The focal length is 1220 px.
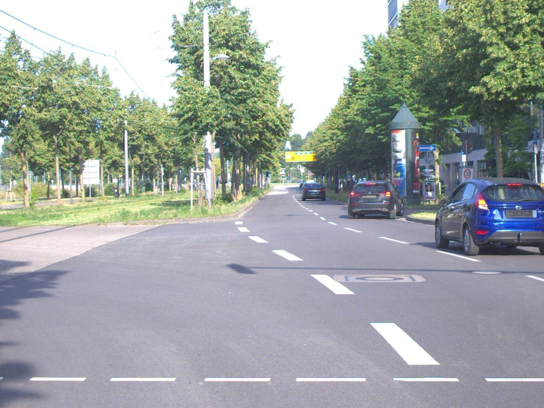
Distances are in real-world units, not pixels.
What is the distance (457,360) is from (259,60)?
48.7 m

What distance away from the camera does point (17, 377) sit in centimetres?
925

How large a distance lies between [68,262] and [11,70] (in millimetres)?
39304

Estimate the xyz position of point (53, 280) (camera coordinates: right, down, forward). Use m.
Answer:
(-3.11, 1.09, 17.37)

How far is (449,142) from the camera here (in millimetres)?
68764

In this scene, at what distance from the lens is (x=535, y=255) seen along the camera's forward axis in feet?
74.9

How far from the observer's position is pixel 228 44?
189 ft

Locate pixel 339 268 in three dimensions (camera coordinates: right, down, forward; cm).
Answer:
(108, 102, 1961)

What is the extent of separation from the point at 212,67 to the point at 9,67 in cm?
972

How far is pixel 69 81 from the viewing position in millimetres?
79784

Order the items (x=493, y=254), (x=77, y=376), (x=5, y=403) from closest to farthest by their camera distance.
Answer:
1. (x=5, y=403)
2. (x=77, y=376)
3. (x=493, y=254)

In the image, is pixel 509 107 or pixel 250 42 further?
pixel 250 42

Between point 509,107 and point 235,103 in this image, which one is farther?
point 235,103

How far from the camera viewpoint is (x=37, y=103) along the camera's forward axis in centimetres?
7010

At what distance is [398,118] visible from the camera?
69.8 meters

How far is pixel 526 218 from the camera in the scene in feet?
71.5

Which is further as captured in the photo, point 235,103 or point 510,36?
point 235,103

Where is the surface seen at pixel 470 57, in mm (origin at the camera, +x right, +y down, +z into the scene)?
(6553, -4792, 40313)

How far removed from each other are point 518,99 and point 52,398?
104 ft

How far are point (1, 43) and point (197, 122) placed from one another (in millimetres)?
14961

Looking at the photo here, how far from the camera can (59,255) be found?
22.7m

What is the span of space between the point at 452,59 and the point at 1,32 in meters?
23.7

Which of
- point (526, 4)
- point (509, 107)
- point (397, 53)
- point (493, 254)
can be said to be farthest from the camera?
point (397, 53)
